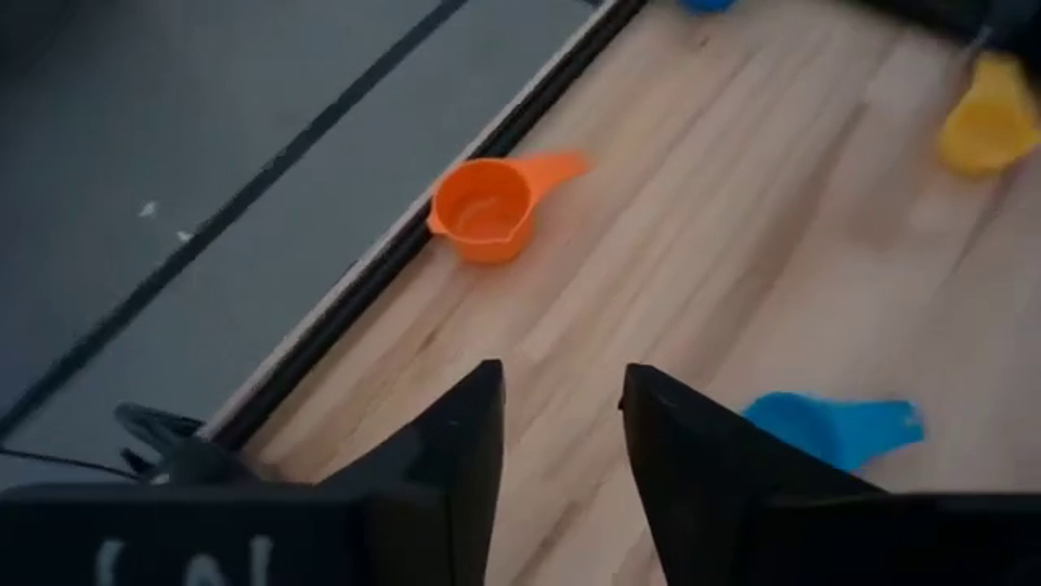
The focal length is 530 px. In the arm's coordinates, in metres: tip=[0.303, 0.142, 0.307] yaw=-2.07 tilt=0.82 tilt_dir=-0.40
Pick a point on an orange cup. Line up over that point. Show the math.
Orange cup: at (490, 194)
Going straight down, the gripper lands at: (584, 513)
Gap right in the picture ≈ -0.071 m
Gap up in the picture ≈ 0.266 m
Picture right, in the arm's axes = (cos(yaw), sin(yaw)) = (cos(-2.07), sin(-2.07)) = (-0.479, -0.878)
Picture up, in the arm's axes = (-sin(yaw), cos(yaw)) = (0.878, -0.479)
Move = gap right × picture right + gap up × picture up = -0.071 × (-0.479, -0.878) + 0.266 × (0.878, -0.479) = (0.268, -0.065) m
Target = tip + move = (0.303, 0.142) + (0.268, -0.065) = (0.571, 0.077) m
Distance to move = √(0.268² + (-0.065)²) = 0.276 m
Lined up already (within 0.02 m)? 0.276 ≥ 0.02, so no
